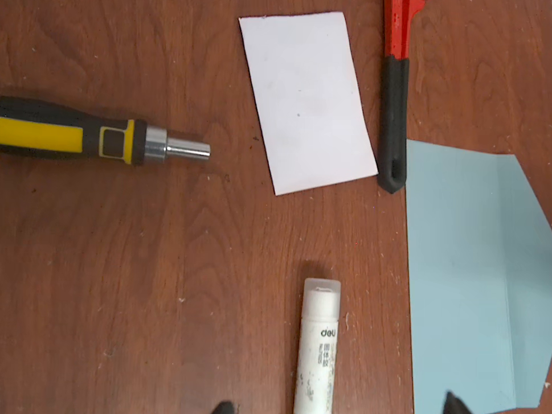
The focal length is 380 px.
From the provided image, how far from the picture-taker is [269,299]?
0.888 feet

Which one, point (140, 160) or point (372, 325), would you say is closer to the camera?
point (140, 160)

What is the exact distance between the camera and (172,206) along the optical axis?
261mm

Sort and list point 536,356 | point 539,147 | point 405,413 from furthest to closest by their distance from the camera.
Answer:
point 539,147 → point 536,356 → point 405,413

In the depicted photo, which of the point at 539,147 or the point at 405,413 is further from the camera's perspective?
the point at 539,147

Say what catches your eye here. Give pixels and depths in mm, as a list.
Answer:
- letter (306, 103): 293 mm
- glue stick (315, 371): 248 mm
- wrench (397, 49): 318 mm
- yellow screwdriver (70, 132): 226 mm

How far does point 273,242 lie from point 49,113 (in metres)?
0.14

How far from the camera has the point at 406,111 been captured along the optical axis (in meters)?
0.31

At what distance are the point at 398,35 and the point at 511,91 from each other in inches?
6.17

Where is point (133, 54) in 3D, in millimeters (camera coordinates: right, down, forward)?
(-89, -93, 268)

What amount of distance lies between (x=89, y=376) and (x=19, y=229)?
8.5 centimetres

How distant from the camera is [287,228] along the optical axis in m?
0.28

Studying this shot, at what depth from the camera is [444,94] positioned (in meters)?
0.34

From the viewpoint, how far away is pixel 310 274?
0.924ft

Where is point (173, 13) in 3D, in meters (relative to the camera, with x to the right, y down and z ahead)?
(-0.067, -0.125, 0.279)

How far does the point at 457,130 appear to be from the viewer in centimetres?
34.2

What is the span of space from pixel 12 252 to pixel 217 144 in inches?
4.93

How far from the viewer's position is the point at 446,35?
0.35m
